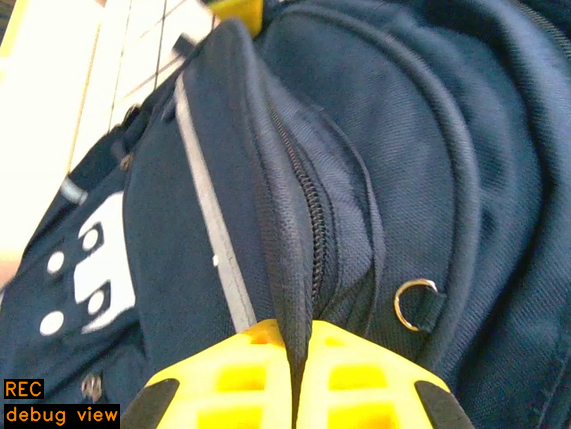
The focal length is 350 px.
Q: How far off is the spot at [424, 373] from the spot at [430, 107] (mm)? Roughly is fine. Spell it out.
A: one hundred three millimetres
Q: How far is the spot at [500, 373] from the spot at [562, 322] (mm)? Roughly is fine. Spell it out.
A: twenty-four millimetres
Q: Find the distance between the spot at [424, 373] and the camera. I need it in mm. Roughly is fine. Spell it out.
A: sixty-six millimetres
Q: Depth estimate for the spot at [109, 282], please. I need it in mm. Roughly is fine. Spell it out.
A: two hundred thirty-seven millimetres
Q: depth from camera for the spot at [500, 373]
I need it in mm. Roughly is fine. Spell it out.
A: one hundred eight millimetres
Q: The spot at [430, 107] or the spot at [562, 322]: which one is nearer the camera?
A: the spot at [562, 322]
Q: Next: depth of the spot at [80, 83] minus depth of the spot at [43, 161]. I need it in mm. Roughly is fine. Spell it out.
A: eighty-one millimetres
